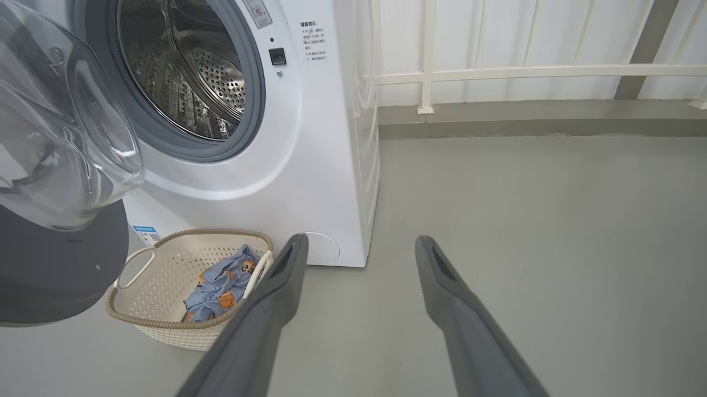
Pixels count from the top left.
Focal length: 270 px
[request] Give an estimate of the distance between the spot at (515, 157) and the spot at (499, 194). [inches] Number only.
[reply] 9.9
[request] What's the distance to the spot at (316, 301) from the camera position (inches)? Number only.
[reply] 22.3
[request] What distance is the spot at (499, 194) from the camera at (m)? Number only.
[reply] 0.786
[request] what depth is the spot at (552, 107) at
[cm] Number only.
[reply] 110.8
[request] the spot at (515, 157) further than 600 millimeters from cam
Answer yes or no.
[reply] yes
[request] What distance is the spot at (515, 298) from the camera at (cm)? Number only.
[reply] 51.9
